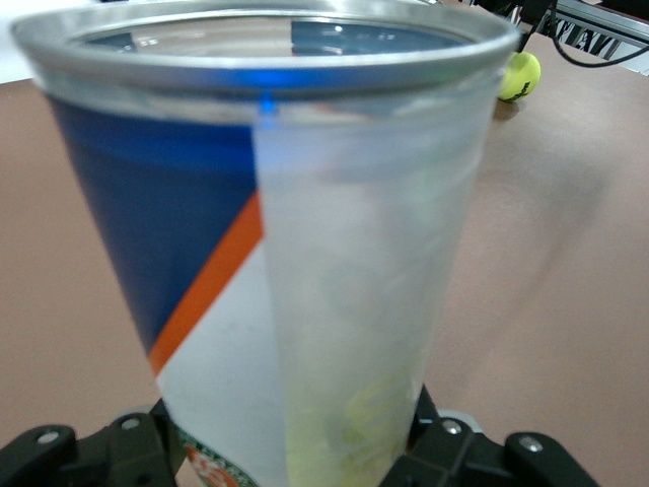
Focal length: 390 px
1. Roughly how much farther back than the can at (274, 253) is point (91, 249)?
21.0 cm
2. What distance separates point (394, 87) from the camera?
7.4 cm
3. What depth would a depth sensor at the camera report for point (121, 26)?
12.7 cm
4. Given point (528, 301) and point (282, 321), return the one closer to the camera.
Point (282, 321)
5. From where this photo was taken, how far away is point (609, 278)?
35.4 cm
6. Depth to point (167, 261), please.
7.7 cm
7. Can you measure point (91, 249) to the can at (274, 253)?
26.5 cm
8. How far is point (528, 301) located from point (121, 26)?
32.1 cm
